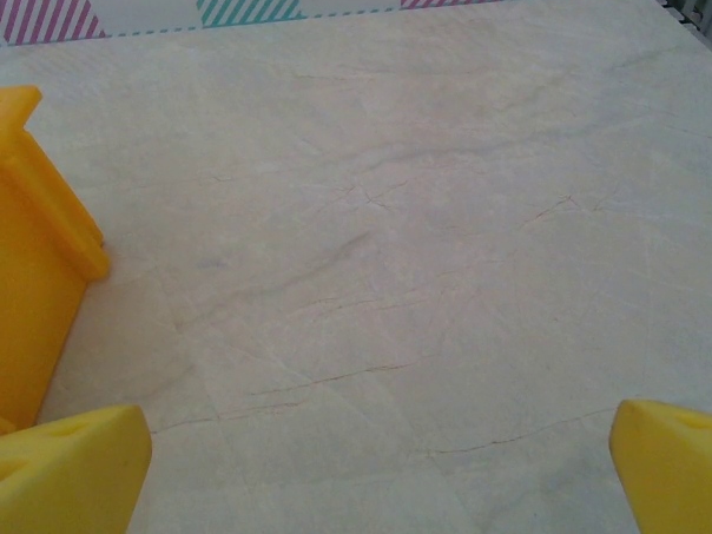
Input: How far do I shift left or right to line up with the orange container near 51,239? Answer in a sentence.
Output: Laterally, the orange container near 51,239 lies away from the gripper tips by 13.0cm to the left.
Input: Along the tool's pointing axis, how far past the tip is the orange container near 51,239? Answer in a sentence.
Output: Depth-wise, along the approach, the orange container near 51,239 lies in front of the fingers by 9.8cm.
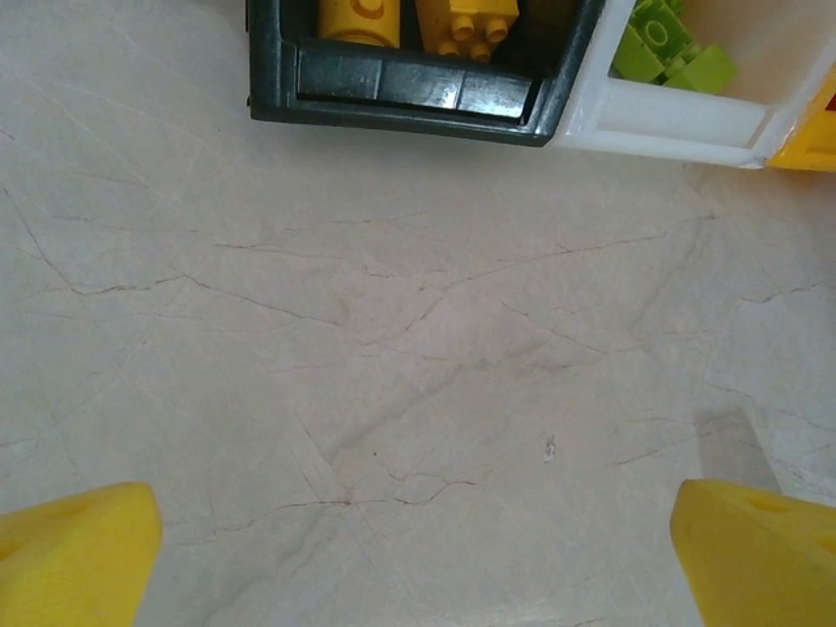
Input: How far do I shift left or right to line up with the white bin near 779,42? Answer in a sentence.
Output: Laterally, the white bin near 779,42 lies away from the gripper tips by 16.8cm to the right.
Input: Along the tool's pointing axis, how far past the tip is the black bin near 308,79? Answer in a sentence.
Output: Depth-wise, along the approach, the black bin near 308,79 lies in front of the fingers by 12.3cm.
